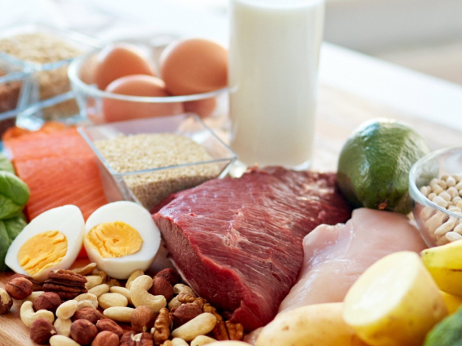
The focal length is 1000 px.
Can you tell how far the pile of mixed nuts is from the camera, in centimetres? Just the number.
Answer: 68.8
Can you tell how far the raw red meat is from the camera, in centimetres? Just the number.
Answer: 71.8
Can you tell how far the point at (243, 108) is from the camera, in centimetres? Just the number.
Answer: 86.2
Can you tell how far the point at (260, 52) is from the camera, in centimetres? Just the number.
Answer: 82.2
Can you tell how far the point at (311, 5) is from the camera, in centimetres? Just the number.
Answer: 80.6
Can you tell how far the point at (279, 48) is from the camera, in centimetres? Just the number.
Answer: 81.8
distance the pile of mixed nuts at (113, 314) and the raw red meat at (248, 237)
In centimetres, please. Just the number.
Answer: 11.2
